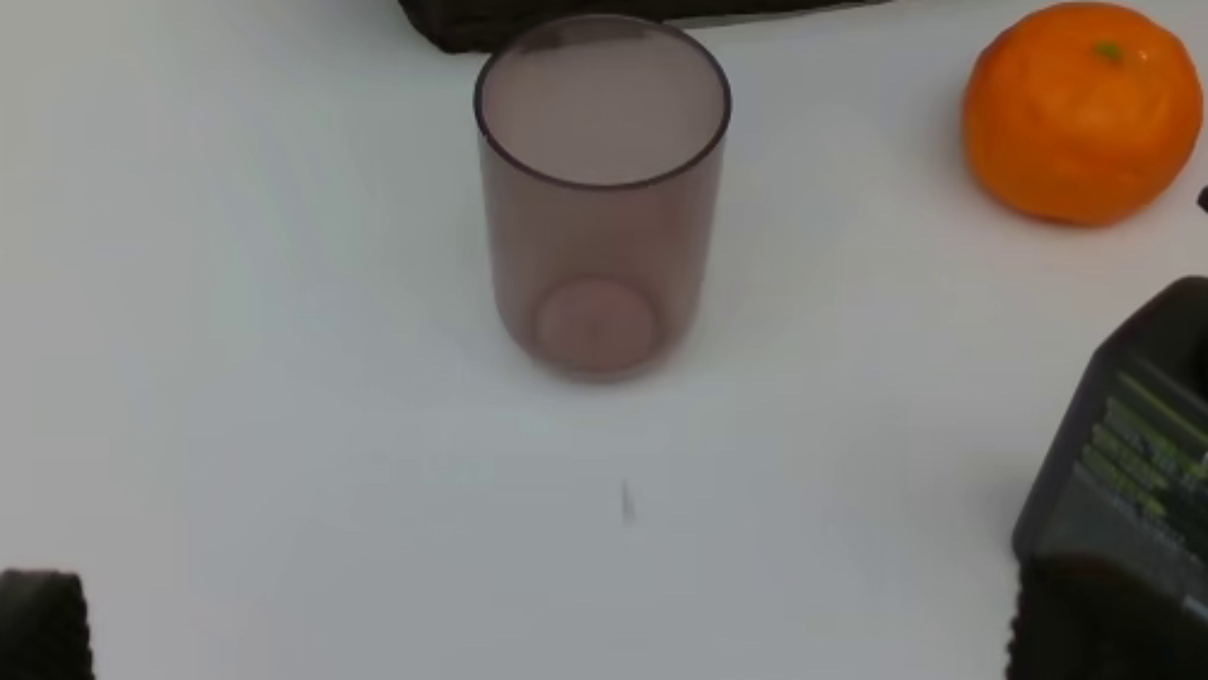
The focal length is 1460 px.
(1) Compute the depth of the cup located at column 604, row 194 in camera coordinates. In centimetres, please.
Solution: The camera is 37.6 centimetres from the cup located at column 604, row 194.
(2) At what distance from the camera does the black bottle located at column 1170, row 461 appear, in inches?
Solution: Estimated at 13.3 inches.
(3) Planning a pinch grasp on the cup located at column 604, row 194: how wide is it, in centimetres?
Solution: Roughly 6.4 centimetres.
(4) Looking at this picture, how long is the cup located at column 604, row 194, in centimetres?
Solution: Maybe 11.2 centimetres.
